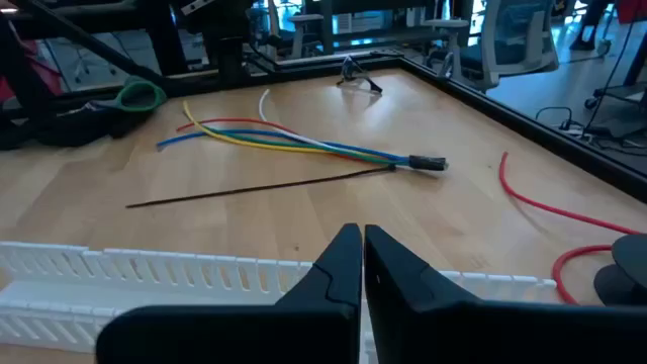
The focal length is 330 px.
Input: what's the in-plane offset to the black round spool from the tool tip's line
In centimeters, please.
Output: 19.9 cm to the right, then 10.5 cm down.
Input: 20 cm forward along the gripper axis — would that still leave it short of the black round spool? Write 1 for yes and 0 for no.
Output: 0
